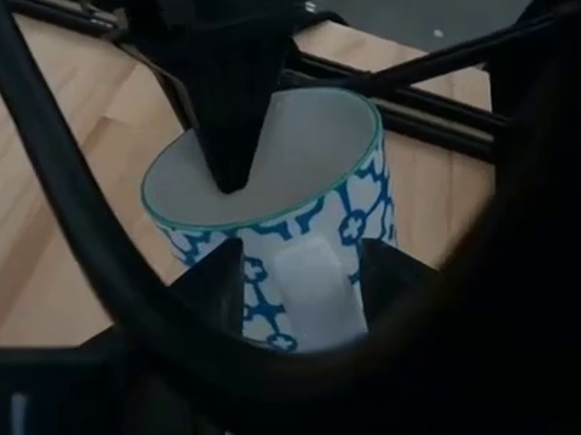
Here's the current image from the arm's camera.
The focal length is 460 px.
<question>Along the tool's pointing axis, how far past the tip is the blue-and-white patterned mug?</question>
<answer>1.5 inches along the approach axis.</answer>
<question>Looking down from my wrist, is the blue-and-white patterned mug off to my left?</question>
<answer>no</answer>
